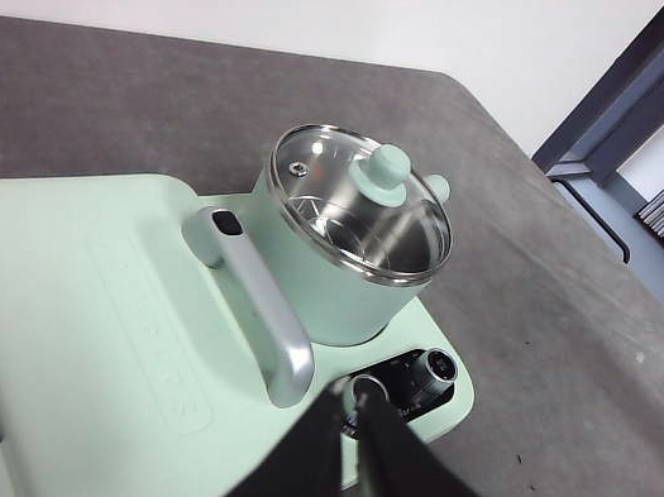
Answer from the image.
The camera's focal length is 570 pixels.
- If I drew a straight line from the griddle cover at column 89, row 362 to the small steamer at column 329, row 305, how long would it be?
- 16.1 centimeters.
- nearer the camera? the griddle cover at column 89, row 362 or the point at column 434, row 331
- The griddle cover at column 89, row 362.
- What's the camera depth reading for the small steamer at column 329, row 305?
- 40.7 centimeters.
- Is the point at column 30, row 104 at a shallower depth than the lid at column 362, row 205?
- No.
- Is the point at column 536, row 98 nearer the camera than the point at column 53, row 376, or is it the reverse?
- The point at column 53, row 376.
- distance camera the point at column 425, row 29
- 99.5 centimeters.
